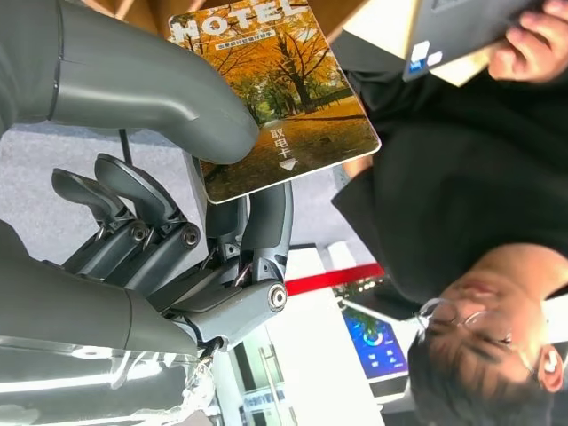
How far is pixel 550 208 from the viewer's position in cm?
61.5

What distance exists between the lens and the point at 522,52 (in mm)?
468

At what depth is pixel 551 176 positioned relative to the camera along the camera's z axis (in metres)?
0.624

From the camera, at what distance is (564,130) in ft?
2.107

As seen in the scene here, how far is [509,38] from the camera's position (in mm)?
458

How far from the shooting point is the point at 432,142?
701 mm

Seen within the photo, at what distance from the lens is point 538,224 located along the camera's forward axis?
2.031ft

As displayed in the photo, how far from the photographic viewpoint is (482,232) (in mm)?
648

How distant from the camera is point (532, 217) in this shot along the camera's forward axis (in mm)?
622

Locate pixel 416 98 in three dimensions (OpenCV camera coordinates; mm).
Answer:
(243, -211, 734)
